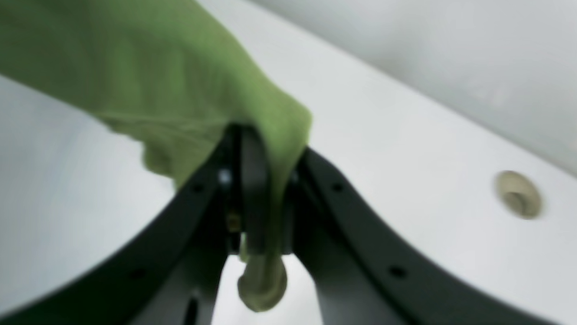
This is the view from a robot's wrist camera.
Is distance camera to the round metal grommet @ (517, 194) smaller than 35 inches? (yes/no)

Yes

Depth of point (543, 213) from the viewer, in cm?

41 centimeters

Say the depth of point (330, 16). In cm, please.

46 centimeters

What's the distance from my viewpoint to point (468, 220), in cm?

39 centimeters

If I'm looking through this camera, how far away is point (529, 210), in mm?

411 millimeters

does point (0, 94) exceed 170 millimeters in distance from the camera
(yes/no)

Yes

